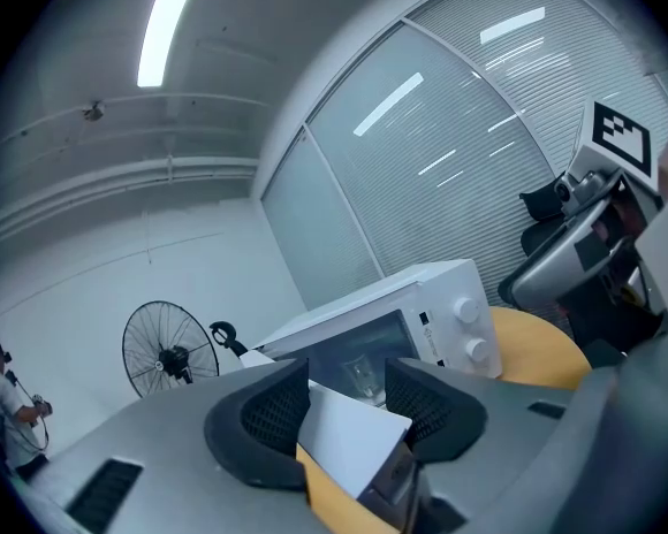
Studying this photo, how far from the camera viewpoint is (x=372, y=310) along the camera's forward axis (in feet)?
0.920

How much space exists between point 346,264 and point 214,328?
101.2cm

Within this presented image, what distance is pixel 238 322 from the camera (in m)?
1.528

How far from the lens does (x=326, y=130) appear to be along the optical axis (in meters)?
1.106

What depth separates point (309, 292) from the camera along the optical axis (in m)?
1.728

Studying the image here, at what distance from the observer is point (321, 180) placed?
1249 mm

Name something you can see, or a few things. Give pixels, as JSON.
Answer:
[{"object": "clear glass cup", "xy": [362, 378]}]

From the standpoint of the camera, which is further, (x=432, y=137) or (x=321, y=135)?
(x=321, y=135)

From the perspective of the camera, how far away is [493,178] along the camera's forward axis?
0.557 meters

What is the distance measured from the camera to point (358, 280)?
49.16 inches

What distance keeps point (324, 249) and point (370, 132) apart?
89.3 centimetres

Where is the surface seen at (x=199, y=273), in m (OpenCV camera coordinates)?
(-1.315, 0.051, 1.502)

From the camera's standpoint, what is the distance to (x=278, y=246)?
1.924m

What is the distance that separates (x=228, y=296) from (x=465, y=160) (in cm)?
205.4

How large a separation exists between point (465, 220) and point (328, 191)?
0.917 metres

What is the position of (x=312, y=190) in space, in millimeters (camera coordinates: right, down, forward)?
(-175, -614, 1341)

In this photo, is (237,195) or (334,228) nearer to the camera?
(334,228)

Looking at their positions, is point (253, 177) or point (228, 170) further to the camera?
point (253, 177)
